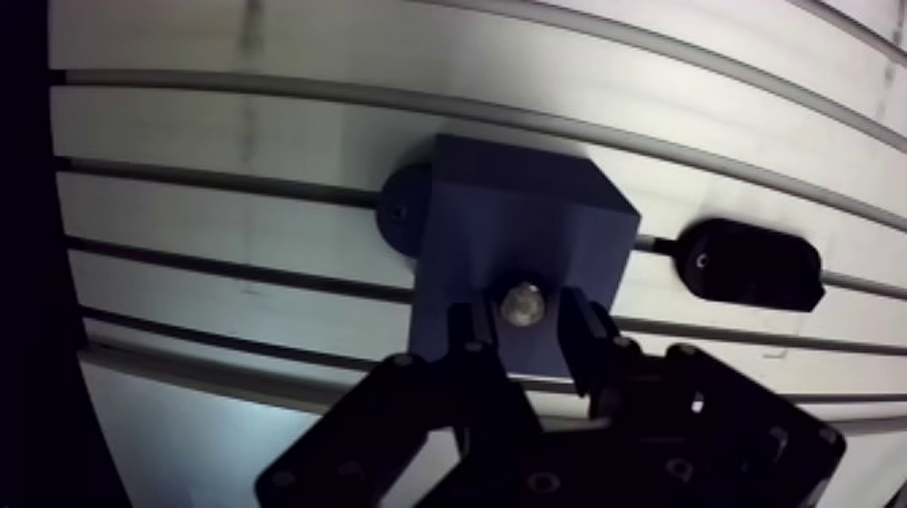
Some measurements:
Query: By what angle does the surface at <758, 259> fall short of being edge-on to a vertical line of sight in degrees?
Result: about 27°
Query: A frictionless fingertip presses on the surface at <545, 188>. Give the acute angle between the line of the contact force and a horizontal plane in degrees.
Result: about 1°
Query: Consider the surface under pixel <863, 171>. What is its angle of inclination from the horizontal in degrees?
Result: about 0°
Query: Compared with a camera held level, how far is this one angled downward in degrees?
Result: about 64°
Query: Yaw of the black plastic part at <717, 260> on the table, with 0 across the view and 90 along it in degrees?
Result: about 0°
